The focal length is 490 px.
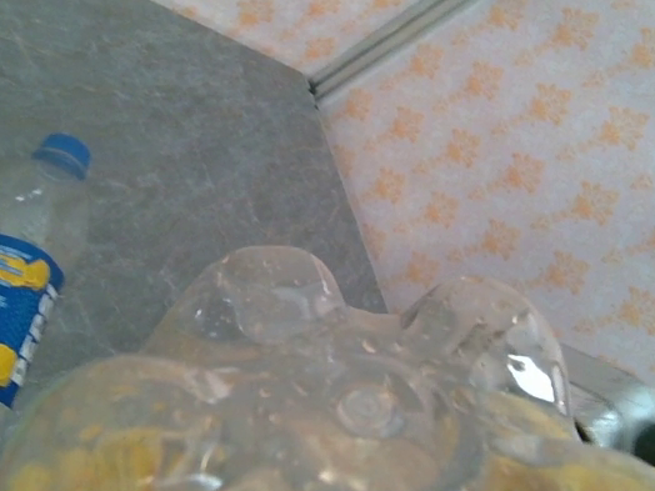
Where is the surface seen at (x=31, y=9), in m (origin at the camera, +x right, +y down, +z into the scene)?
(-0.231, -0.184, 0.385)

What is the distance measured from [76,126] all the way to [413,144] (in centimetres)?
48.8

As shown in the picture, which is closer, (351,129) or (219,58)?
(219,58)

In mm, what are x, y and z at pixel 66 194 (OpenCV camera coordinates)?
(-153, -30, 286)

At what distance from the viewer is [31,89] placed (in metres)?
0.357

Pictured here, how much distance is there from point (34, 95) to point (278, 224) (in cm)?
26.0

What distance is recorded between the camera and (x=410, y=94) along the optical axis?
74.1cm

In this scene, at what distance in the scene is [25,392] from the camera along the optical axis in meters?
0.277

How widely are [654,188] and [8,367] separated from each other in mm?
648

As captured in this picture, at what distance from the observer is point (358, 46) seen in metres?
0.752

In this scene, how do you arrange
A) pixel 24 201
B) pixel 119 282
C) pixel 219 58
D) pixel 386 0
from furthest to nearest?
1. pixel 386 0
2. pixel 219 58
3. pixel 119 282
4. pixel 24 201

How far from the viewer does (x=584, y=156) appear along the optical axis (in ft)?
2.017

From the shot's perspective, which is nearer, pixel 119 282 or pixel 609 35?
pixel 119 282

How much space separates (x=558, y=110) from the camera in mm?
631

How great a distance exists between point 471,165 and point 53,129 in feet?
1.719

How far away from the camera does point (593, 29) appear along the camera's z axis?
0.609m

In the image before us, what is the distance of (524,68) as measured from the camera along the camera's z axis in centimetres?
65.3

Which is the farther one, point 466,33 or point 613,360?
point 466,33

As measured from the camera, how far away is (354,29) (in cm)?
71.7

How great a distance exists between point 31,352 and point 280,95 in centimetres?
49.8

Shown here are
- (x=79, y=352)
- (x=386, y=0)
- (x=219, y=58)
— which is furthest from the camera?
(x=386, y=0)

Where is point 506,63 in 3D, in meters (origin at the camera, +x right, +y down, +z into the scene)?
(0.241, -0.245, 0.665)

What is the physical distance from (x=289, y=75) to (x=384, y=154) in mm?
185
